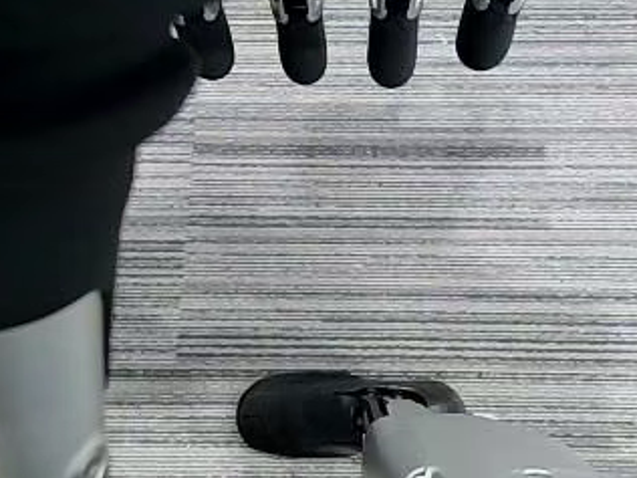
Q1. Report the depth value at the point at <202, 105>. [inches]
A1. 24.0 in

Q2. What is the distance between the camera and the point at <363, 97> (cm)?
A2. 60.7 cm

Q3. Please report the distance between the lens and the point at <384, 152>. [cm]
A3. 59.5 cm

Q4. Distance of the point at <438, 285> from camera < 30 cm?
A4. no

